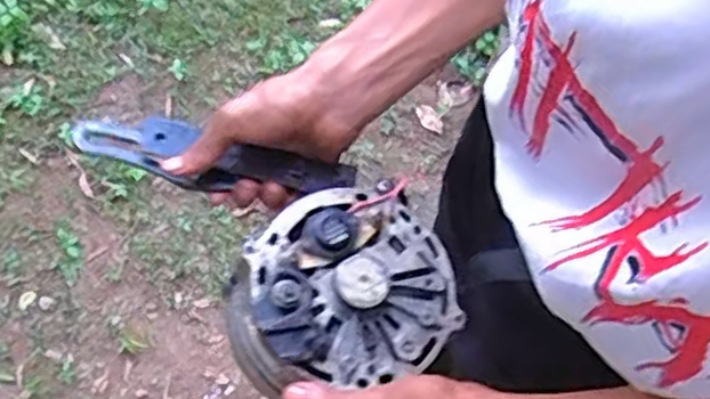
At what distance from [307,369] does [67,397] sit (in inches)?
43.32

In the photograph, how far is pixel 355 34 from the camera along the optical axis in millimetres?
496

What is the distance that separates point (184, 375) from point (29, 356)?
0.295 m

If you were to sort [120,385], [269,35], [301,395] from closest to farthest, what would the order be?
1. [301,395]
2. [120,385]
3. [269,35]

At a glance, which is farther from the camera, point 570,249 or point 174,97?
point 174,97

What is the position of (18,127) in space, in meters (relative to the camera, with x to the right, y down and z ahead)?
(-0.678, -0.146, 1.537)

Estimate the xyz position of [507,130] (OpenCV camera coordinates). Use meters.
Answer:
(0.089, -0.040, 0.446)

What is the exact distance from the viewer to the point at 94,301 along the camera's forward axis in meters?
1.454

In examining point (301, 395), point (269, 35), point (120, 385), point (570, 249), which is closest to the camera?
point (570, 249)

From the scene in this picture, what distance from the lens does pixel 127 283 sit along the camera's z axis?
1.459 meters

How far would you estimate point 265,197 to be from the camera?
1.771 ft

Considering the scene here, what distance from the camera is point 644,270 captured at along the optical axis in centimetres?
27.5

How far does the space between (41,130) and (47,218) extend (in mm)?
183

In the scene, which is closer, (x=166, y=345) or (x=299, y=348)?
(x=299, y=348)

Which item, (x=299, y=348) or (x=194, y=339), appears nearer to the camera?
(x=299, y=348)

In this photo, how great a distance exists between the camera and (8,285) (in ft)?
4.811

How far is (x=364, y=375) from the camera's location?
1.551 feet

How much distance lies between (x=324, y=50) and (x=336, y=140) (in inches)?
2.41

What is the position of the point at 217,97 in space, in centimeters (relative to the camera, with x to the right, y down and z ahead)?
(-28.3, -21.0, 156.9)

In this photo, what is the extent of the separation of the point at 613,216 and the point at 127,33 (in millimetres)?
1441

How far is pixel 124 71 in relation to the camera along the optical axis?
1.572 meters

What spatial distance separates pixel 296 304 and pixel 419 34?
0.628 feet

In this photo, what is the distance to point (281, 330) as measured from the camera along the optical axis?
0.458 meters
